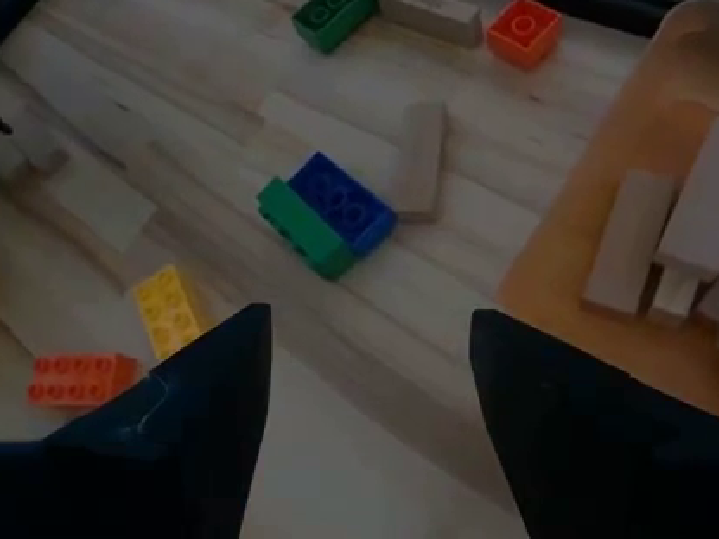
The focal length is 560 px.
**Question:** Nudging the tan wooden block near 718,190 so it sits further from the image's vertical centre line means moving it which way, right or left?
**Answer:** Right

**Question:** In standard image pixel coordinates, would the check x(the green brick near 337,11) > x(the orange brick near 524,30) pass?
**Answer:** No

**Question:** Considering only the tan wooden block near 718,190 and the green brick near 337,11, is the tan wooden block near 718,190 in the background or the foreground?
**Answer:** The foreground

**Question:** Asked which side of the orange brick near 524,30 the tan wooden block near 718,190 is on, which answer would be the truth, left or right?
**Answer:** Right

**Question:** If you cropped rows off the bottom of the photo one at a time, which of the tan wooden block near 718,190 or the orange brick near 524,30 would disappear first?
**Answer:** The tan wooden block

